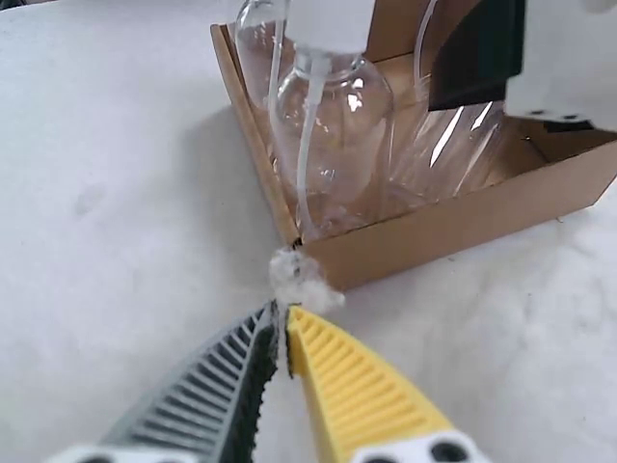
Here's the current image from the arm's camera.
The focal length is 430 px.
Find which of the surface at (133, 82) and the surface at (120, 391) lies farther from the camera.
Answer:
the surface at (133, 82)
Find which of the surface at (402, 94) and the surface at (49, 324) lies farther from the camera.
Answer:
the surface at (402, 94)
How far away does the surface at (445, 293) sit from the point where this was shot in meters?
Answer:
approximately 0.196 m
